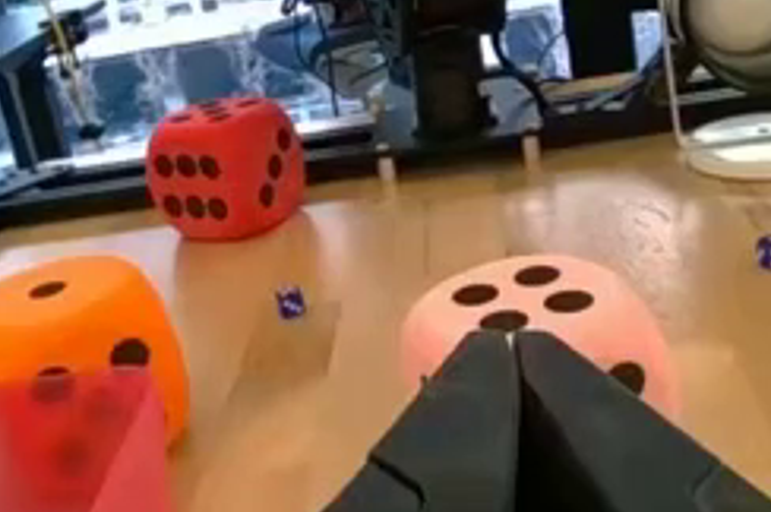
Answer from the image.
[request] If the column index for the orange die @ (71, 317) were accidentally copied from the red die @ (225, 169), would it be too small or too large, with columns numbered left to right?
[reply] too large
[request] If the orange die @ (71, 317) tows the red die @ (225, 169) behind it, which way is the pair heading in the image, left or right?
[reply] left
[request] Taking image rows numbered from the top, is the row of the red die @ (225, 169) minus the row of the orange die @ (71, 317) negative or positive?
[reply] negative
